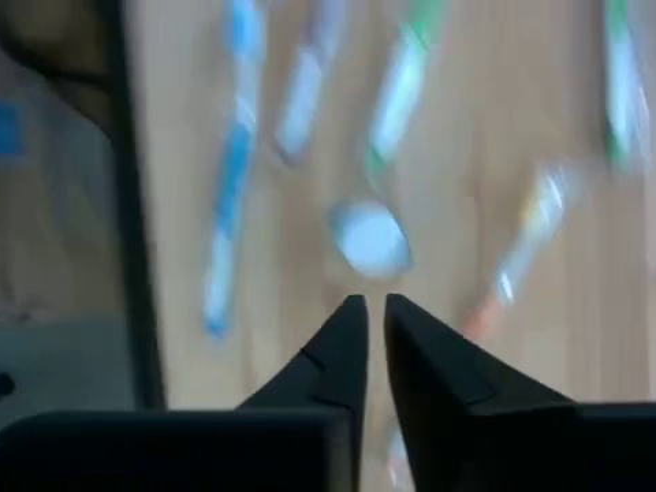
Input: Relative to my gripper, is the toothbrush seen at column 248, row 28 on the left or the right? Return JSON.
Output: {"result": "left"}
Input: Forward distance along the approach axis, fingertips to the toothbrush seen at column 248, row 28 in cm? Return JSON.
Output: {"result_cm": 17.7}
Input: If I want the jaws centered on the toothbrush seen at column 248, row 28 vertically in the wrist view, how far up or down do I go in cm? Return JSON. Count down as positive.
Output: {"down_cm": -8.0}
